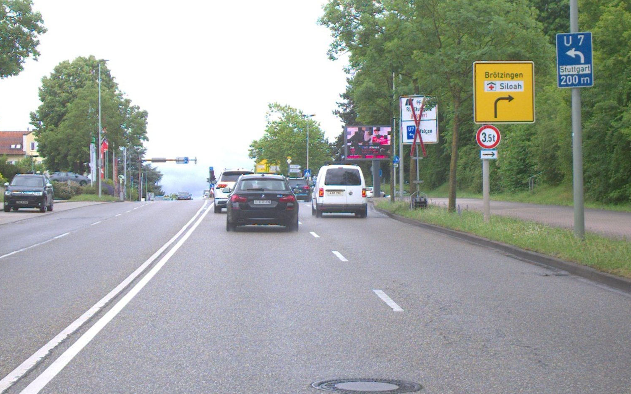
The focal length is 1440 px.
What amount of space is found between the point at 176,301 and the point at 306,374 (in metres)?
6.17

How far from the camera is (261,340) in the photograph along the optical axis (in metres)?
13.0

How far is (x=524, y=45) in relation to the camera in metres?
39.0

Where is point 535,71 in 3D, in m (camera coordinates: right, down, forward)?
(5.37, -3.04, 35.25)

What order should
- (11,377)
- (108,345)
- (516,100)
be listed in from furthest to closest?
(516,100), (108,345), (11,377)

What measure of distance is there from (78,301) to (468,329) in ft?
16.7

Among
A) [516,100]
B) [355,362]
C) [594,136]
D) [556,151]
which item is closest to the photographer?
[355,362]

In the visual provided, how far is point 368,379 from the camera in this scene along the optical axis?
10429 millimetres

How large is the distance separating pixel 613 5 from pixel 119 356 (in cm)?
4357

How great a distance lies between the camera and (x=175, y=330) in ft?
44.7

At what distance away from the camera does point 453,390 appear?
10071 mm

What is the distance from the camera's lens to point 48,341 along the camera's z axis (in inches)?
503

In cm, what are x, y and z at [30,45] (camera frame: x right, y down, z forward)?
(-805, -425, 4049)

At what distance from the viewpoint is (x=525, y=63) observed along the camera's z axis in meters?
35.2

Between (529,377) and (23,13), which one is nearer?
(529,377)

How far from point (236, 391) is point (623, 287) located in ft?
34.5

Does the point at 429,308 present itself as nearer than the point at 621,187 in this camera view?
Yes

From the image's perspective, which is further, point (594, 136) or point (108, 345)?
point (594, 136)

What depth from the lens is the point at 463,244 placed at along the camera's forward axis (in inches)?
1161

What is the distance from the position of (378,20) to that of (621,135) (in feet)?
29.8

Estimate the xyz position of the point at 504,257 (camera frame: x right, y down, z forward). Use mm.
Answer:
(3315, 1064, 25240)

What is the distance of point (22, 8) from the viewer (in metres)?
38.8

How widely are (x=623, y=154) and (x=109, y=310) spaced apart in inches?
1477
